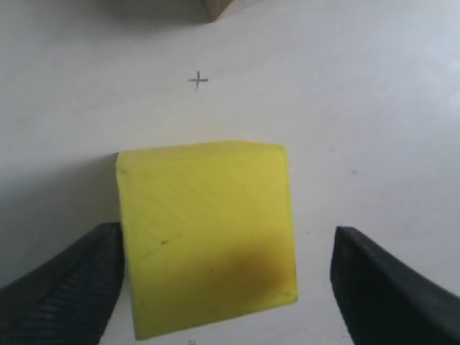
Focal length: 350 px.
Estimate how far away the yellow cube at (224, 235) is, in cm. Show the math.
Actual size ≈ 6.0 cm
Opposite edges: (125, 246), (291, 228)
Apparent size = √((291 - 125)² + (246 - 228)²) = 167 px
Distance from the camera = focal length × actual size / apparent size = 350 × 6.0 / 167 = 12.6 cm
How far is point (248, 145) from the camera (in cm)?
15.0
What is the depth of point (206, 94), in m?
0.182
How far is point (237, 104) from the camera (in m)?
0.187
